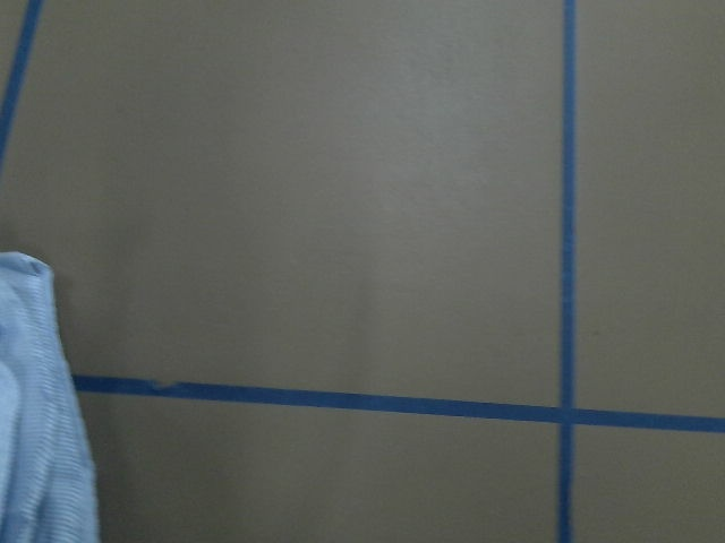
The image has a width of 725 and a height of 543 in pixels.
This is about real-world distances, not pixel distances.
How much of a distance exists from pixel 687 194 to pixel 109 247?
414 millimetres

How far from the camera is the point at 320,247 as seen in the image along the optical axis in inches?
13.99

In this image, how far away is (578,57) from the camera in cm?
40.8

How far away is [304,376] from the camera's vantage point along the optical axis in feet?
1.101

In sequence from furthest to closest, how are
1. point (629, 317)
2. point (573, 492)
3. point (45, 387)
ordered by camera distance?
point (629, 317) → point (573, 492) → point (45, 387)

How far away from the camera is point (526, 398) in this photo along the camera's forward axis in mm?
348

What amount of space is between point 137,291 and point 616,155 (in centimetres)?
35.5

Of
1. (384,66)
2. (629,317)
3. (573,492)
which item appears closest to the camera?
(573,492)

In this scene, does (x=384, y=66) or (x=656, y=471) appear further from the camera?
(x=384, y=66)

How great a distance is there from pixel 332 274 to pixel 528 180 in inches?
6.28

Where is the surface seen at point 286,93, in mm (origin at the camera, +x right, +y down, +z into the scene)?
(-56, -127, 378)

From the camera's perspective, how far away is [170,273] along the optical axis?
342 mm

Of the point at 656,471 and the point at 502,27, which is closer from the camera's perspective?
the point at 656,471

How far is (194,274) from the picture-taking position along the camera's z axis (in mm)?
343

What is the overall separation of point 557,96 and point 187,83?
0.901 feet

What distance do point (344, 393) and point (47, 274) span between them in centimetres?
20.4

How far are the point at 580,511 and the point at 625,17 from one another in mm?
376

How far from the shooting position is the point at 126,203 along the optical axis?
0.350m

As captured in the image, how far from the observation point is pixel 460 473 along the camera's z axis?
13.13 inches

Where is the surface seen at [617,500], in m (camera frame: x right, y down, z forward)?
(0.165, 0.150, 0.340)

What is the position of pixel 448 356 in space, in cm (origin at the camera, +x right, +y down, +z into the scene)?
(5.6, 5.8, 34.8)

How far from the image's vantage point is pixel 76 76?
36.5cm
